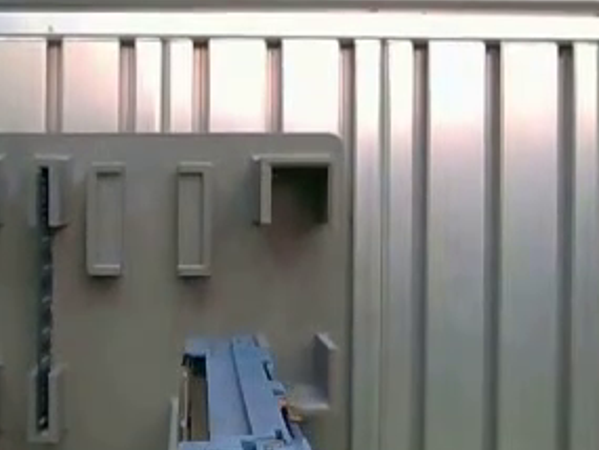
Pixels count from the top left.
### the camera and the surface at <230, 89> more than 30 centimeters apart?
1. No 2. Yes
2.

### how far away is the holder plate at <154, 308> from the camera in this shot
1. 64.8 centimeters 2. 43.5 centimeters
2.

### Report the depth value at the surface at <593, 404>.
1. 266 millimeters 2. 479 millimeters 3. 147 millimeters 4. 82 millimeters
2.

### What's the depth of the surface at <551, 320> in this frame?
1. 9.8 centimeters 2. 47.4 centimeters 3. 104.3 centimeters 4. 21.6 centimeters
2.

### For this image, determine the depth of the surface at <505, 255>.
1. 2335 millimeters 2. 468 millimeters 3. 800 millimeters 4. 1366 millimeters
2.

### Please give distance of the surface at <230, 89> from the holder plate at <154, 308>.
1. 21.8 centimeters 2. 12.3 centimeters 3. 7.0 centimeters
2.

